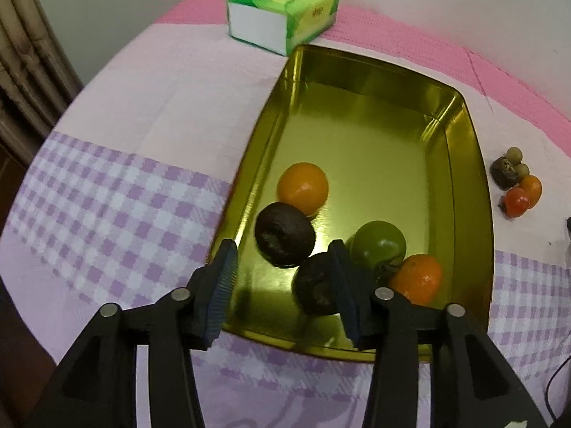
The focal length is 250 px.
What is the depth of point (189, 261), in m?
0.171
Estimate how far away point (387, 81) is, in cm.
23.1
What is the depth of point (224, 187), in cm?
19.9
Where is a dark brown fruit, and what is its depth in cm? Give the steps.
Pixel: (285, 236)
Edges: (262, 210), (305, 259)
Apparent size = √((305 − 262)² + (259 − 210)²) = 65 px
Physical size ≈ 4.2 cm
Distance = focal length × physical size / apparent size = 250 × 4.2 / 65 = 16.2 cm
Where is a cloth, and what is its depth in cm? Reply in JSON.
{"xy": [117, 209], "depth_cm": 18.7}
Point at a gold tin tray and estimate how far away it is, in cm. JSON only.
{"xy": [390, 135], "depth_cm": 23.3}
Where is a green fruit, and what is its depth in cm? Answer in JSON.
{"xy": [378, 242], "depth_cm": 15.0}
